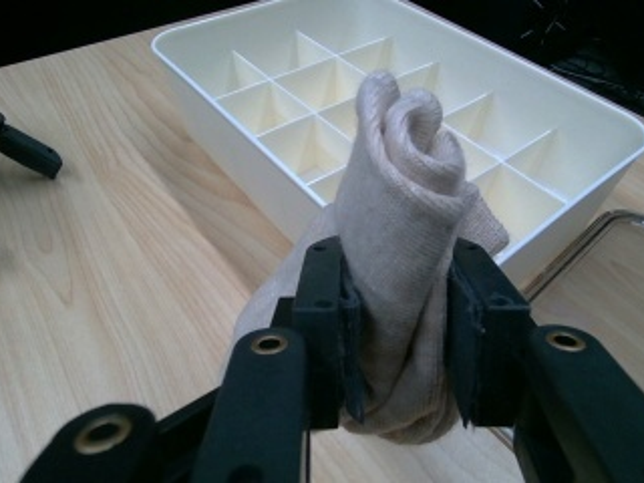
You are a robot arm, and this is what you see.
**Question:** Looking at this photo, what's the depth of the rolled cloth at (x=411, y=250)? Tell me briefly.
**Answer:** I'd say 7.8cm.

**Question:** Which has the lower depth value, pixel (x=151, y=103) or pixel (x=345, y=246)? Tell me briefly.
**Answer:** Pixel (x=345, y=246), by the look of it.

**Question:** For this image, determine the depth of pixel (x=339, y=258). Tell me briefly.
**Answer:** Looks like 8.8cm.

